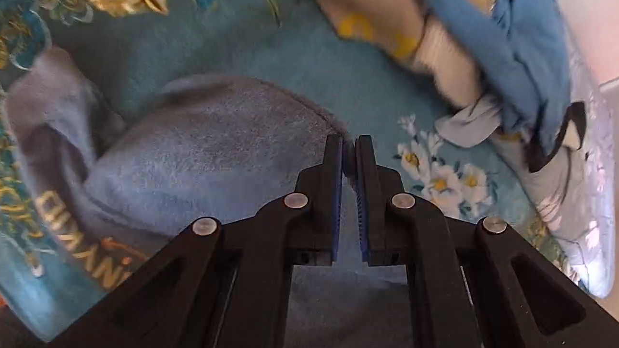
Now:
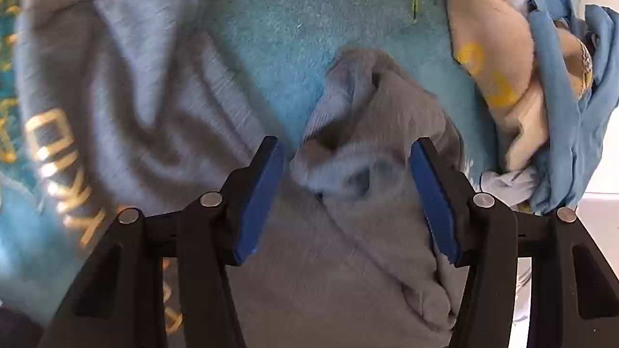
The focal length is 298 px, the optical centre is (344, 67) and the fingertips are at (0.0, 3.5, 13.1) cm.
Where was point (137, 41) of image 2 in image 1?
[74, 134]
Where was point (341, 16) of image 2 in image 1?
[207, 57]
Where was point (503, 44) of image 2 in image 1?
[377, 2]
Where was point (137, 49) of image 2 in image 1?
[76, 138]
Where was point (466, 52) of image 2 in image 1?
[346, 25]
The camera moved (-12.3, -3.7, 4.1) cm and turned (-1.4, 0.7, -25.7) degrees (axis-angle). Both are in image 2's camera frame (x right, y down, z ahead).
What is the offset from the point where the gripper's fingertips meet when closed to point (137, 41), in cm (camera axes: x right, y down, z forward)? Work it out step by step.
Match in image 1: (74, 134)
Lens distortion: too large to triangulate
Depth ≈ 13.6 cm
Right of the camera ≈ -11.5 cm
Down from the camera ≈ -1.5 cm
From the fingertips = (right, down, depth) − fingertips = (-11.5, -1.5, 13.6) − (0.0, 3.5, 13.1) = (-11.5, -5.0, 0.5) cm
Is that point where the fingertips would close? no
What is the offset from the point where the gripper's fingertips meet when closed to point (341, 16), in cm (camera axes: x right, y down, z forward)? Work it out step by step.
Match in image 1: (207, 57)
Lens distortion: too large to triangulate
Depth ≈ 23.8 cm
Right of the camera = (x − centre x) × depth / focal length = (341 − 344) × 23.8 / 298 = -0.2 cm
Down from the camera = (y − centre y) × depth / focal length = (16 − 67) × 23.8 / 298 = -4.1 cm
From the fingertips = (right, down, depth) − fingertips = (-0.2, -4.1, 23.8) − (0.0, 3.5, 13.1) = (-0.2, -7.6, 10.7) cm
Is that point where the fingertips would close? no
